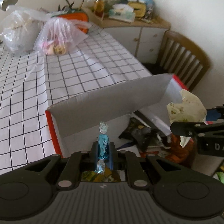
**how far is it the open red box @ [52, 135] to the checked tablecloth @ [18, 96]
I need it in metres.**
0.271

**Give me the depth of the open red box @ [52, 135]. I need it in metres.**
0.163

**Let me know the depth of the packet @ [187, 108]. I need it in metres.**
0.162

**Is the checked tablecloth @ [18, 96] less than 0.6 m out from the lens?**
yes

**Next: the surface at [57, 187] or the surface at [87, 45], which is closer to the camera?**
surface at [57, 187]

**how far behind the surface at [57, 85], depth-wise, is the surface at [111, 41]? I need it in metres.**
0.191

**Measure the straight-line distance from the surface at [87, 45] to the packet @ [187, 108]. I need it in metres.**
0.492

